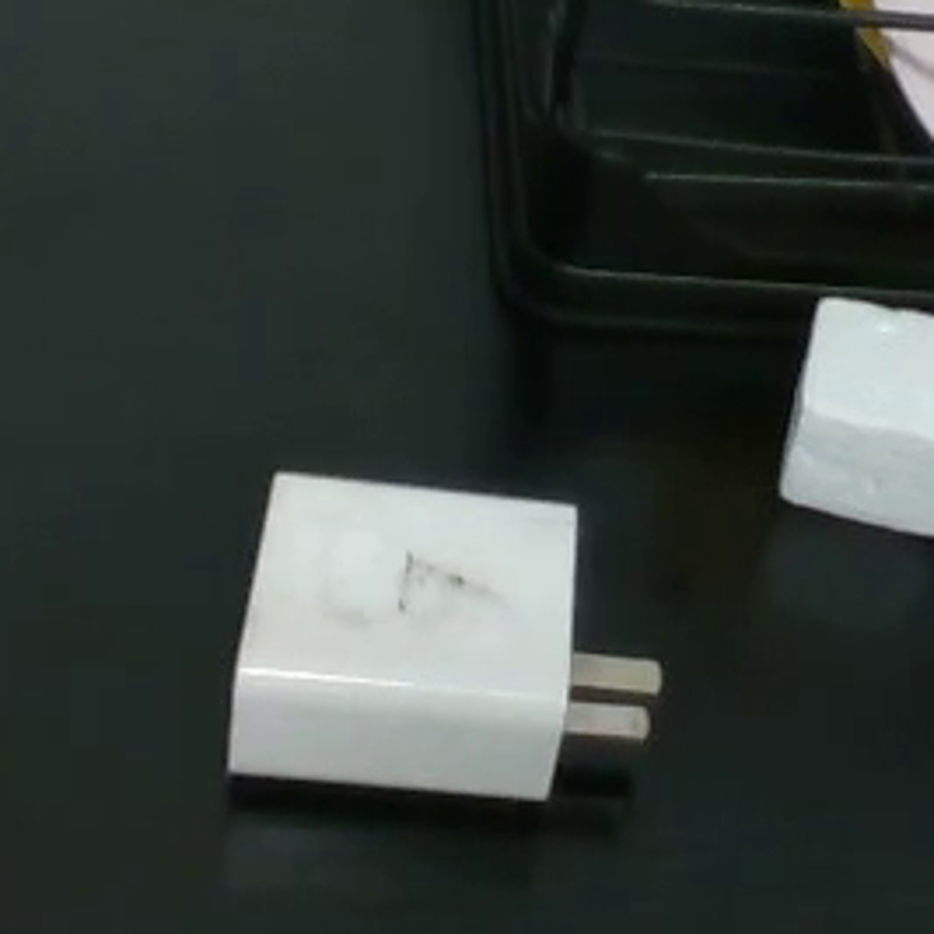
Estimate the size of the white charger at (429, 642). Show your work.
Actual size ~ 7.0 cm
Opposite edges: (247, 622), (657, 668)
Apparent size = sqrt((657 - 247)**2 + (668 - 622)**2) = 413 px
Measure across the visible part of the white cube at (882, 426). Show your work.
Actual size ~ 4.5 cm
Opposite edges: (861, 522), (909, 311)
Apparent size = sqrt((909 - 861)**2 + (522 - 311)**2) = 216 px
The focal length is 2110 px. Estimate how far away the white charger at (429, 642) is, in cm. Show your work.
Depth = focal length * actual size / apparent size = 2110 * 7.0 / 413 = 35.8 cm
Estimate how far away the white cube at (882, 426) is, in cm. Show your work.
Depth = focal length * actual size / apparent size = 2110 * 4.5 / 216 = 44.0 cm
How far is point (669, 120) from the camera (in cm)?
51.2
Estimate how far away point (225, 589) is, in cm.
38.1
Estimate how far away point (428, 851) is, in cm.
34.6
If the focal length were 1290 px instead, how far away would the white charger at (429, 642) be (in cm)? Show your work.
Depth = focal length * actual size / apparent size = 1290 * 7.0 / 413 = 21.9 cm
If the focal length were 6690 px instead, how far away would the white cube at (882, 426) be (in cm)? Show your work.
Depth = focal length * actual size / apparent size = 6690 * 4.5 / 216 = 139.4 cm
